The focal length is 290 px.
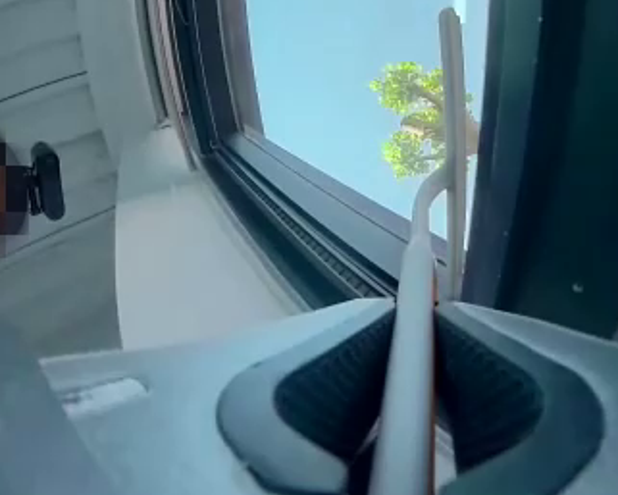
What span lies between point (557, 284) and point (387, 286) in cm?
18.4

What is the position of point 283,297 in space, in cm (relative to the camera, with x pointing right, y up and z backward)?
(-3.2, -6.4, -40.1)

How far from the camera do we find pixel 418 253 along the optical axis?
0.394 feet

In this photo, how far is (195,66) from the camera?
59.5 cm

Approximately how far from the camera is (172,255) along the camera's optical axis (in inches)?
20.37

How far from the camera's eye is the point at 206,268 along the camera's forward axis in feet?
1.57

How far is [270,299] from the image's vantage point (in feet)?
1.33

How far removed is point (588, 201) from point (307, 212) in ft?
1.11

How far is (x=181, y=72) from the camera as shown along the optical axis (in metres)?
0.60

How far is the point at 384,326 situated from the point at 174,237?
529 mm

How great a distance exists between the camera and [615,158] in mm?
70

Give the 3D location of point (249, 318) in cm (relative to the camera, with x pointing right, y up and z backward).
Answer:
(-7.4, -8.8, -39.0)

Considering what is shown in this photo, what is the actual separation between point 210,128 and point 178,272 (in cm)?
37.5

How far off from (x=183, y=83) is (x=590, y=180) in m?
0.76

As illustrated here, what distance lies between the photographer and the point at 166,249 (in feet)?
1.74

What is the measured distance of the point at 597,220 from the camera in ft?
0.28

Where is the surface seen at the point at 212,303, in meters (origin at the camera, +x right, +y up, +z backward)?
(-0.129, -0.076, -0.423)
